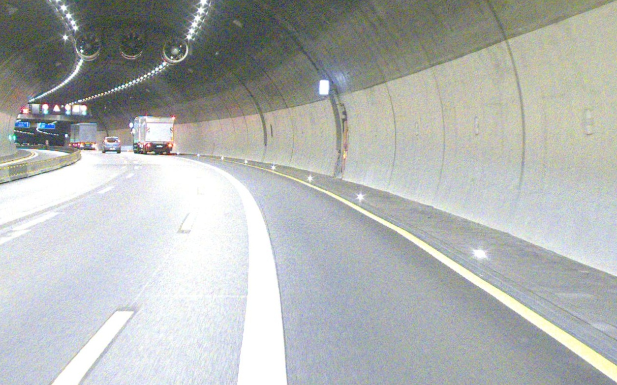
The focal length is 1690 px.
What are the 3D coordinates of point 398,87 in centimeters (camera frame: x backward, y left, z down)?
(-4703, -251, -291)

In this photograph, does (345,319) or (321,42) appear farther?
(321,42)

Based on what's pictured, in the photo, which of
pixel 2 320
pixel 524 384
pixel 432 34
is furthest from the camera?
pixel 432 34

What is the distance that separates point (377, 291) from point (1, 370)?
617 centimetres

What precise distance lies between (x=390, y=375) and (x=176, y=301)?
15.9ft

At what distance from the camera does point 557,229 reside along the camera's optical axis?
2319 centimetres

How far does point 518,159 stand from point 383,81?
72.4 feet

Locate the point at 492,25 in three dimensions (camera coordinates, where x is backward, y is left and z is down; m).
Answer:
(-27.67, -3.03, -2.73)

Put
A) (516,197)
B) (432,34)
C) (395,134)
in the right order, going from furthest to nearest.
(395,134)
(432,34)
(516,197)

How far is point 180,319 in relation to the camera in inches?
554

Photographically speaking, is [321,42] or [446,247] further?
[321,42]

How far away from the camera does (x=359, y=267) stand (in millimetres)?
19663

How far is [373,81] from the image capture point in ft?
174

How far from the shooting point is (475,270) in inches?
754

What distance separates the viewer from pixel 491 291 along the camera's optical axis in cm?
1671

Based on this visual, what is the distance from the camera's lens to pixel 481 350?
12.2m

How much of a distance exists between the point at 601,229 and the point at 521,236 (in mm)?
4304

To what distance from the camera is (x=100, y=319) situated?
1386 cm

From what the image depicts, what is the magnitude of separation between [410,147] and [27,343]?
33.7 metres

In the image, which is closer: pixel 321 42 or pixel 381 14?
pixel 381 14

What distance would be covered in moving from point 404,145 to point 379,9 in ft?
24.8

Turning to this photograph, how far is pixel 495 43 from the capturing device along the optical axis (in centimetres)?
2840

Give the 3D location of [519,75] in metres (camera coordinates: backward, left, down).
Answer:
(-27.12, -3.39, -1.87)
